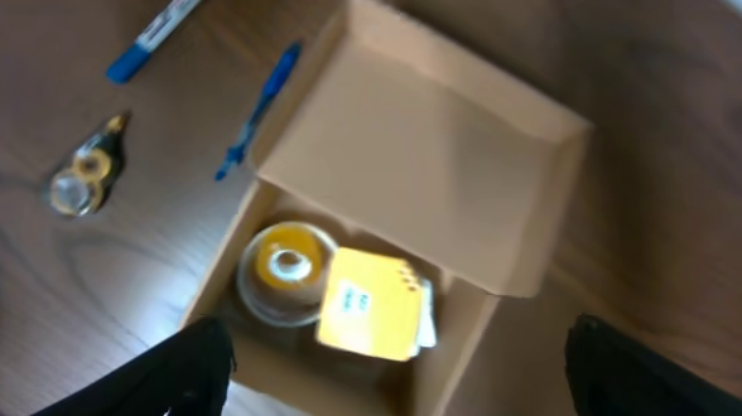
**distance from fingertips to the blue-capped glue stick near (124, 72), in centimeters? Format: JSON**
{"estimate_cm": 37}

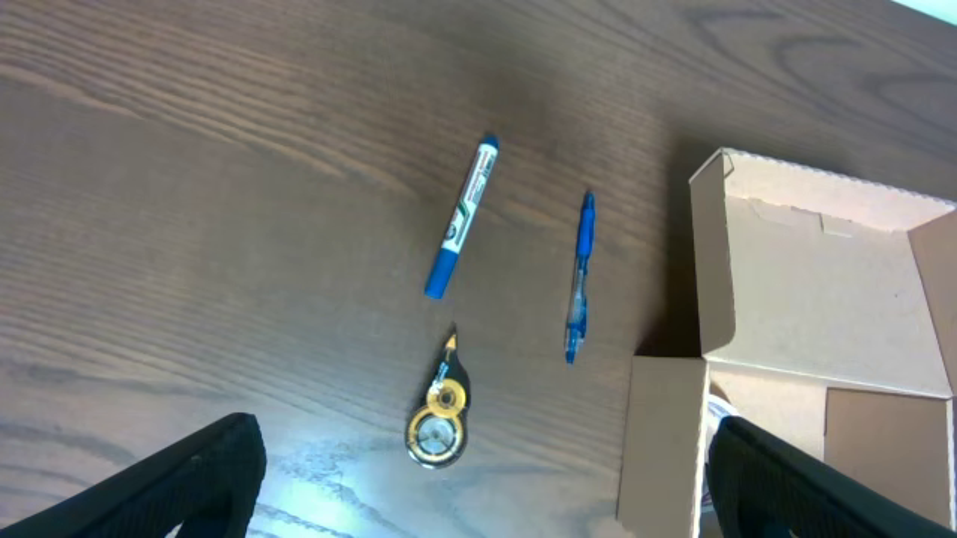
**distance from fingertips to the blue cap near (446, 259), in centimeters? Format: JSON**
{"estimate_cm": 29}

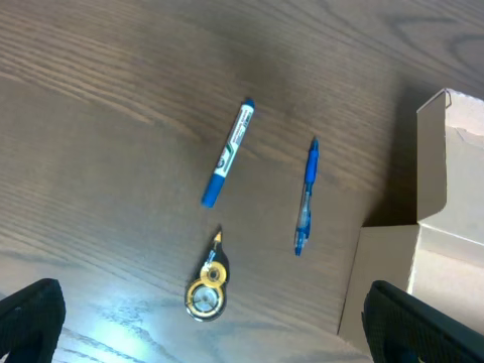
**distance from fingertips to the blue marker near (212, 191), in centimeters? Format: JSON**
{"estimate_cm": 29}

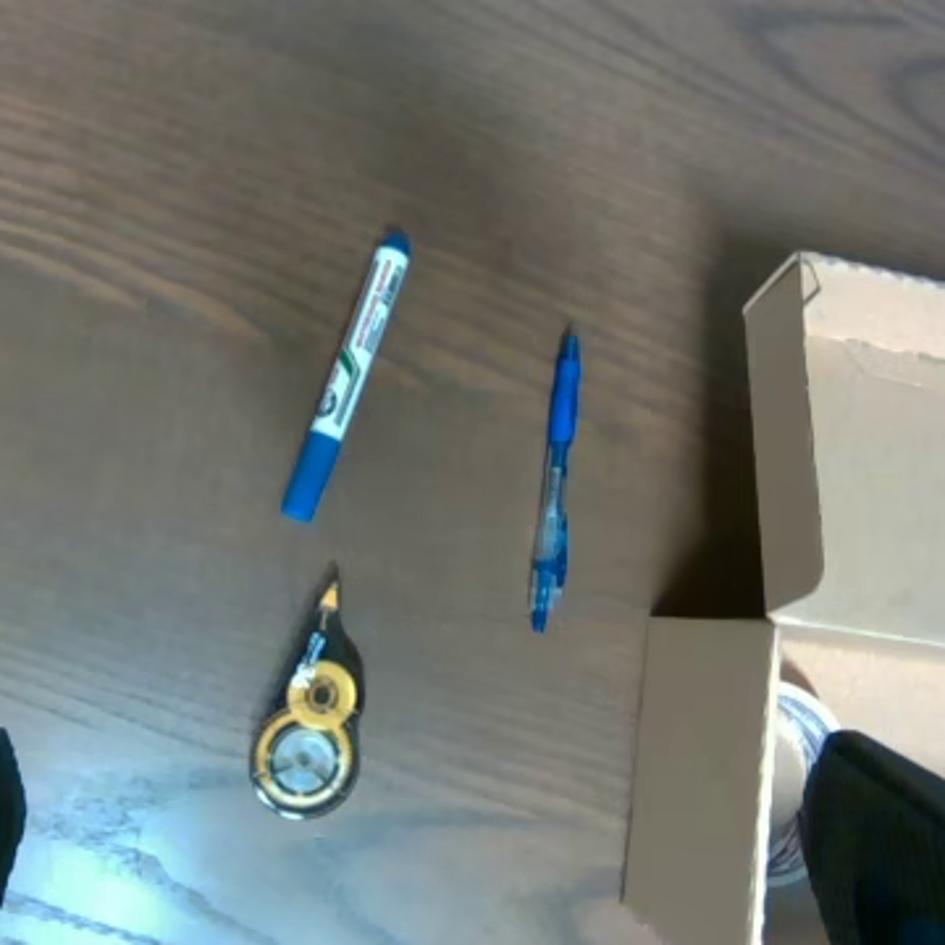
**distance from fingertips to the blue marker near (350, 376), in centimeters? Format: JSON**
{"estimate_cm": 30}

